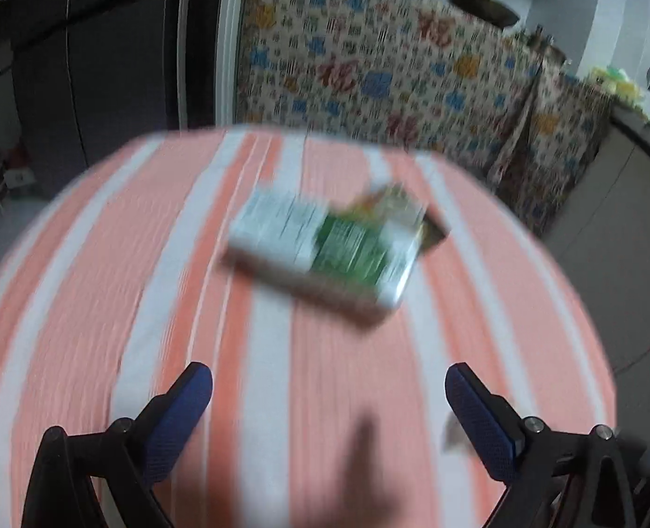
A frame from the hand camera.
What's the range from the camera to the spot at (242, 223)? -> It's roughly 17.6 centimetres from the lens.
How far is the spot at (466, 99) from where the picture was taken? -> Around 72.8 centimetres.
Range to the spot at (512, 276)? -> It's about 25.3 centimetres away.
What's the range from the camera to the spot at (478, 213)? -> Approximately 31.7 centimetres.
